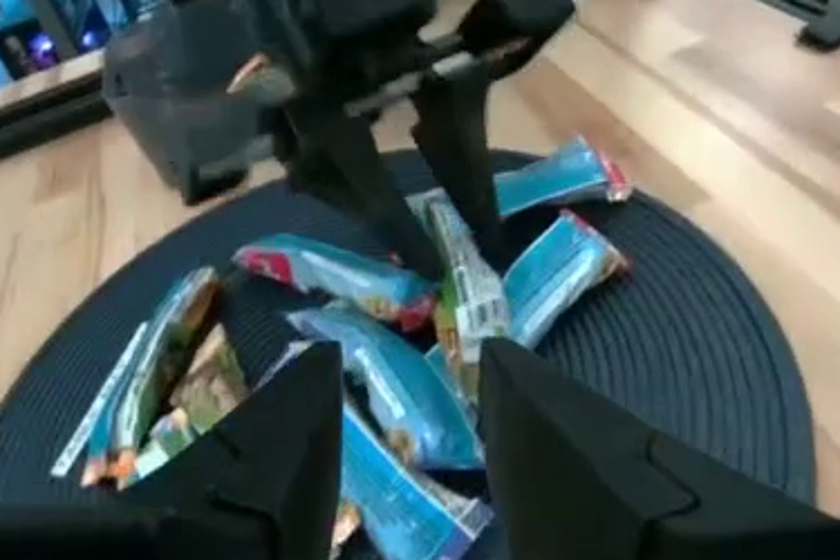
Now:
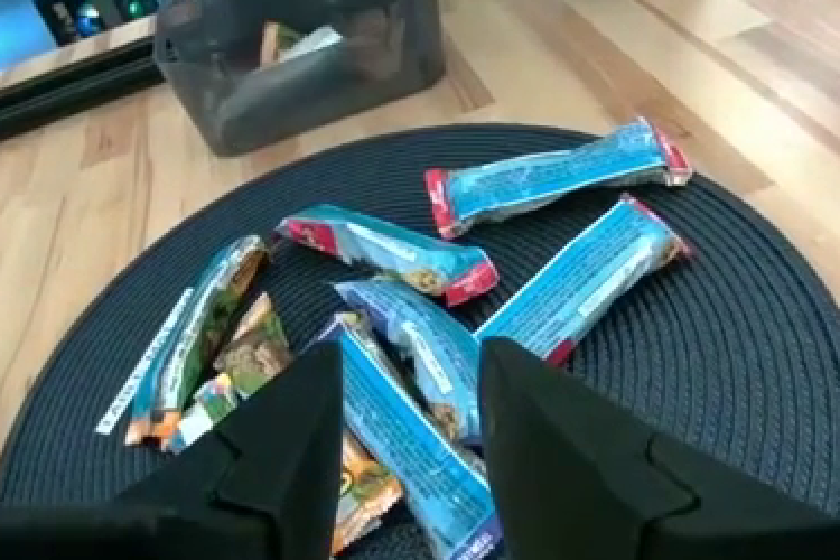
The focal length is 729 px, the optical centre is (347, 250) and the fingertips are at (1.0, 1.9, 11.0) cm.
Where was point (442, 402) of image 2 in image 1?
[396, 428]
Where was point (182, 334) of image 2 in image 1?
[137, 371]
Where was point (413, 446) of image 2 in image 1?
[368, 473]
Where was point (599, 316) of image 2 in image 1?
[544, 333]
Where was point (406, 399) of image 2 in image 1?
[360, 426]
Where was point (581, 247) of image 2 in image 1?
[524, 265]
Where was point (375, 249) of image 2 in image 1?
[330, 277]
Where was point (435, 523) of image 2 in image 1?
[393, 549]
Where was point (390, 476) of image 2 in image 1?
[348, 503]
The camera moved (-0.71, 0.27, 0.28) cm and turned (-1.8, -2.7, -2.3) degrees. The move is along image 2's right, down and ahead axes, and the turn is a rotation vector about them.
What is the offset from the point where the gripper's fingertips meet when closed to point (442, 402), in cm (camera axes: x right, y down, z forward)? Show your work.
Same point in image 1: (396, 428)
Lens distortion: small
With the camera's turn undone = (396, 428) rotated by (1.8, 2.7, 2.3) degrees = (423, 407)
Shift in x = 423 − 442 = -19 px
Pixels from centre = 423 − 347 = 76 px
Depth = (focal length × move right − pixels from centre × move ahead) ÷ shift = (729 × (-0.71) − 76 × 0.28) ÷ (-19) = (-517.59 − 21.28) ÷ (-19) = -538.87 ÷ (-19) = 28.4 cm
Right of the camera = (x − centre x) × depth ÷ focal length = (442 − 347) × 28.4 ÷ 729 = 3.7 cm
Down from the camera = (y − centre y) × depth ÷ focal length = (402 − 250) × 28.4 ÷ 729 = 5.9 cm
Offset = (right, down, depth) − fingertips = (3.7, 5.9, 28.4) − (1.0, 1.9, 11.0) = (2.7, 4.0, 17.4) cm
Between the fingers? no
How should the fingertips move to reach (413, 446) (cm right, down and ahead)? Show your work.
Same point in image 1: (368, 473)
Lens distortion: small
With the camera's turn undone = (368, 473) rotated by (1.8, 2.7, 2.3) degrees = (394, 450)
Shift in x = 394 − 413 = -19 px
Pixels from centre = 394 − 347 = 47 px
Depth = (focal length × move right − pixels from centre × move ahead) ÷ shift = (729 × (-0.71) − 47 × 0.28) ÷ (-19) = (-517.59 − 13.16) ÷ (-19) = -530.75 ÷ (-19) = 27.9 cm
Right of the camera = (x − centre x) × depth ÷ focal length = (413 − 347) × 27.9 ÷ 729 = 2.5 cm
Down from the camera = (y − centre y) × depth ÷ focal length = (446 − 250) × 27.9 ÷ 729 = 7.5 cm
Offset = (right, down, depth) − fingertips = (2.5, 7.5, 27.9) − (1.0, 1.9, 11.0) = (1.5, 5.6, 16.9) cm
Between the fingers? no
